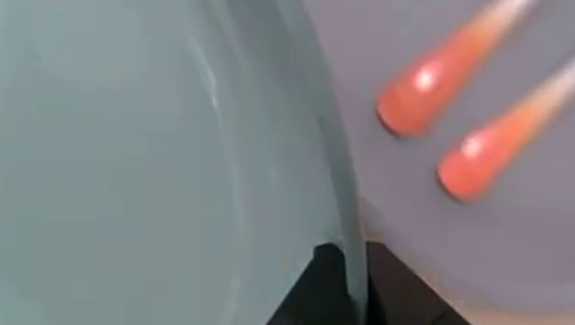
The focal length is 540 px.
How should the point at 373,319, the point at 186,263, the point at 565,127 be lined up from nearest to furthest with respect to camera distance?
the point at 373,319 < the point at 186,263 < the point at 565,127

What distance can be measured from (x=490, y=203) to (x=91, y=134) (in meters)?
0.145

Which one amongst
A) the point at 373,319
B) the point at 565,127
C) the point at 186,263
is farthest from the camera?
the point at 565,127

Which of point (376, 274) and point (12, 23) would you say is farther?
point (12, 23)

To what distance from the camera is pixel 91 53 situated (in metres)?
0.137

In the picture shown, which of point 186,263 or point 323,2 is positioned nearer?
point 186,263

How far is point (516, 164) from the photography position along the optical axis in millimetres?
200

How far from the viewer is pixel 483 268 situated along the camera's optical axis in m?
0.206

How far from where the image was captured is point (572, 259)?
0.200 meters

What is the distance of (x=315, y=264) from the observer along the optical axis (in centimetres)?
9.2

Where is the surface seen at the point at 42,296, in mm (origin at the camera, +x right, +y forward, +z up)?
(-75, 159, -41)

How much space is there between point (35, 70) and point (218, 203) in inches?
2.43

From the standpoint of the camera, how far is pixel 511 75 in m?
0.204

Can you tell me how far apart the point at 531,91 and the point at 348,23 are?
0.248ft

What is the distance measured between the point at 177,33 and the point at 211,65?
0.012 m

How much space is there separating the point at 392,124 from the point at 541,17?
6.8 cm

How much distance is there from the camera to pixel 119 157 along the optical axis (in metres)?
0.142

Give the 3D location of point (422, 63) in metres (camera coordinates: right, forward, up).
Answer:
(0.053, 0.210, 0.039)

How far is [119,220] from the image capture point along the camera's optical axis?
0.476 ft

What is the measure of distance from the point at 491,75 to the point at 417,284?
5.75 inches

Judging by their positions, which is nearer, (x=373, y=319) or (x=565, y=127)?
(x=373, y=319)

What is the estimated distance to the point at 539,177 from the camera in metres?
0.199

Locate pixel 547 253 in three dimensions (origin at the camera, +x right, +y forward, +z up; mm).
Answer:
(99, 201, -35)
